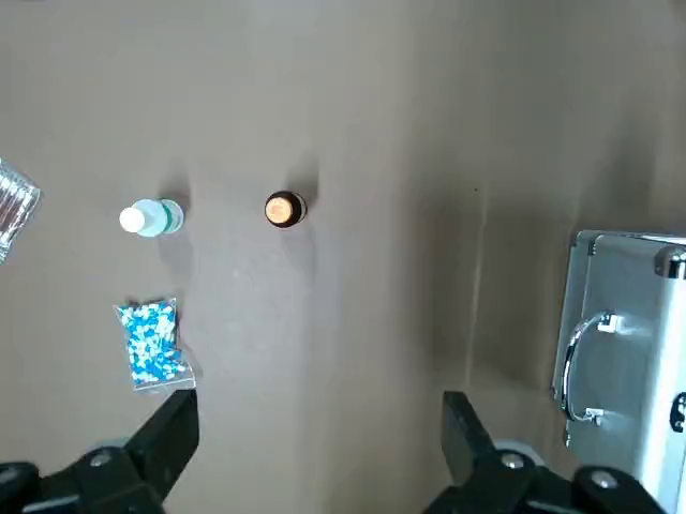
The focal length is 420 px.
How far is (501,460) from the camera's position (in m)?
0.096

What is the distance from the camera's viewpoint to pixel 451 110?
0.547 meters

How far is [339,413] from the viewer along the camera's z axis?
2.005ft

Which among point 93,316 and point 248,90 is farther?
point 93,316

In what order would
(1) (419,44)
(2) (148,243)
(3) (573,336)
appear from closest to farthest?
(3) (573,336), (1) (419,44), (2) (148,243)

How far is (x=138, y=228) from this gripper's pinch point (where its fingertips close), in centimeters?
41.0

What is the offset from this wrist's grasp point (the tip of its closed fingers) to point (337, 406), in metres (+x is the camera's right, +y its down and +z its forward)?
(-0.003, 0.160, 0.453)

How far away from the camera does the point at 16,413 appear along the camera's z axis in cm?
61.6

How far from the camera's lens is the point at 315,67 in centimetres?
54.1

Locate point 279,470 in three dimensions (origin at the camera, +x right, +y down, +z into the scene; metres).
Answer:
(-0.099, 0.314, 0.625)

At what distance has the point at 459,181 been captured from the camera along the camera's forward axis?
1.838ft

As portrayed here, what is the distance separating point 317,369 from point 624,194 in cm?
48.8

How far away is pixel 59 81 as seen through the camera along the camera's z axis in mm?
547

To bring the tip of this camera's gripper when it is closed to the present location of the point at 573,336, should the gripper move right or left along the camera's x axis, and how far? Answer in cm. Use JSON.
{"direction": "right", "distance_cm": 23.2}

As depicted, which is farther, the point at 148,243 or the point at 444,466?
the point at 444,466

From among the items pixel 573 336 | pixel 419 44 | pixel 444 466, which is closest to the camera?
pixel 573 336

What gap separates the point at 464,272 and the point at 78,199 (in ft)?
1.784

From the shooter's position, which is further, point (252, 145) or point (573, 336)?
point (252, 145)

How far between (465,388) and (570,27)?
1.655 ft

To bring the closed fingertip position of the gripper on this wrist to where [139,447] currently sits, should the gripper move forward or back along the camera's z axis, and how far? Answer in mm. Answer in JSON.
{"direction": "back", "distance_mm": 49}

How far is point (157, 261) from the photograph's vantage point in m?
0.582

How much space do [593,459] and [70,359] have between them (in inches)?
26.82

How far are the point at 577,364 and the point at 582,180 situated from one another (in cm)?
25.7

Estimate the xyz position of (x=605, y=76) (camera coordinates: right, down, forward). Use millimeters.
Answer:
(340, -244, 538)

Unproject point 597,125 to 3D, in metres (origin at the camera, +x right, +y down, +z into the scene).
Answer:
(0.335, -0.182, 0.547)

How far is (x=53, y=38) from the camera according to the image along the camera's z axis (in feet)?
1.770

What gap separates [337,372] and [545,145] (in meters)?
0.424
